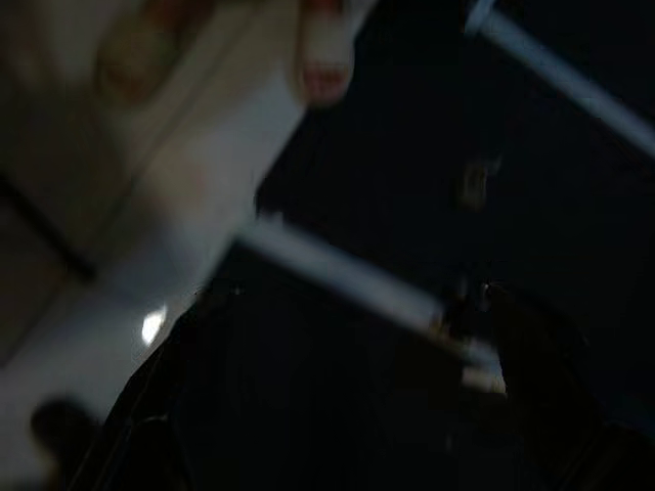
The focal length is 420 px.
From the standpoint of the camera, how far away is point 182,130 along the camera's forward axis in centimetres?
71.1

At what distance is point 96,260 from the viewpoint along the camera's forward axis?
2.056ft

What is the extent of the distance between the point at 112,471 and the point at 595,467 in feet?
0.253

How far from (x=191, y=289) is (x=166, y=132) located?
275 mm

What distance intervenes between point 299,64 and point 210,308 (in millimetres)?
707

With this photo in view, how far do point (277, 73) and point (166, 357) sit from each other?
2.611 ft

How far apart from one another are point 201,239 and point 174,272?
0.213 ft

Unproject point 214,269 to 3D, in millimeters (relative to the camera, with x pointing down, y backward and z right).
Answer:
(46, -656, -174)

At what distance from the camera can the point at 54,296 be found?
60.0cm

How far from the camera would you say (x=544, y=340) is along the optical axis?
84 mm

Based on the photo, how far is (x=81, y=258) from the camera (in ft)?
2.043

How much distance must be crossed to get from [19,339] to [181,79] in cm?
48.6

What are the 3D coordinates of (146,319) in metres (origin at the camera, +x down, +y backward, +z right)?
(0.119, -0.620, -0.266)

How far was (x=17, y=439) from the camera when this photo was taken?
54.9cm

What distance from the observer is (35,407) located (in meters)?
0.562

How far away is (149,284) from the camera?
634mm

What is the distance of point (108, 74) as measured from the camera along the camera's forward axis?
0.682 m

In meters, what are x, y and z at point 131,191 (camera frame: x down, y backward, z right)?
(-0.078, -0.668, -0.311)
